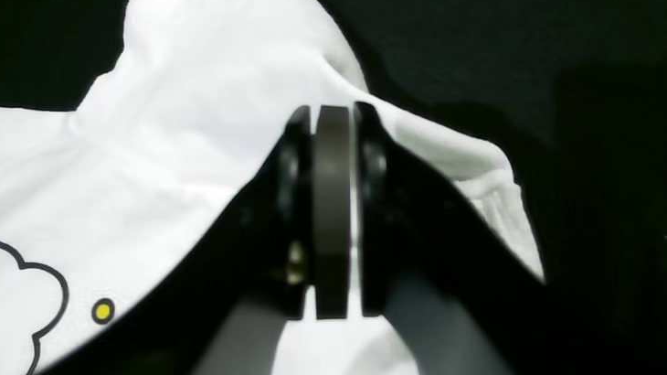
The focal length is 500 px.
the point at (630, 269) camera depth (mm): 179
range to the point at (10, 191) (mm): 249
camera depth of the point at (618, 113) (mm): 185
